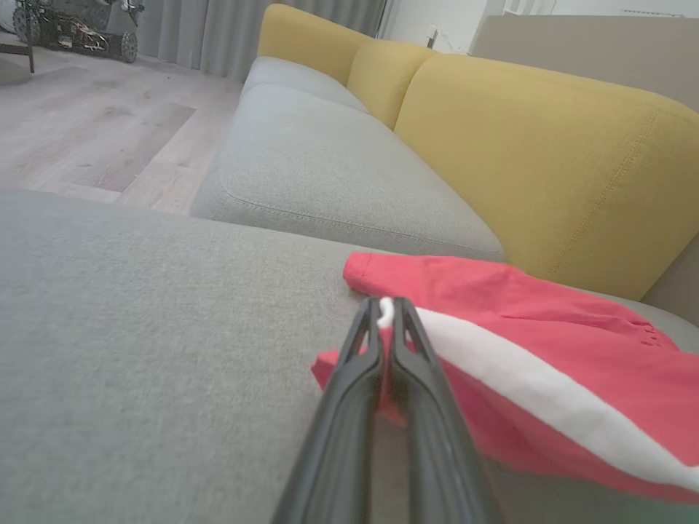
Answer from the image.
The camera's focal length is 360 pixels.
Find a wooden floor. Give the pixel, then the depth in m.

<27, 124>, 1.32m

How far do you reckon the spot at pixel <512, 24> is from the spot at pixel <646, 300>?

1.23m

